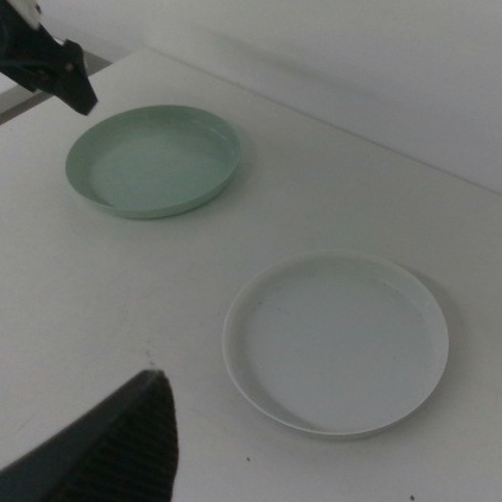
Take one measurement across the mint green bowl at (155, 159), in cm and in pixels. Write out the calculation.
True size ~ 17.9 cm
Edge pixels: (66, 162), (237, 162)
Size in the image = 237 - 66 = 171 px
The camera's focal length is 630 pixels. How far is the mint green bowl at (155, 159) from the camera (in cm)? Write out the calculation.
Distance = focal length * true size / size in the image = 630 * 17.9 / 171 = 65.9 cm
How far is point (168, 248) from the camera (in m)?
0.61
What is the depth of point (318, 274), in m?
0.60
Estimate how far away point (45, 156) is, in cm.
70.1
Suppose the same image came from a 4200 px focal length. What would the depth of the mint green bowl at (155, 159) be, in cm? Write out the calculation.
Distance = focal length * true size / size in the image = 4200 * 17.9 / 171 = 439.6 cm
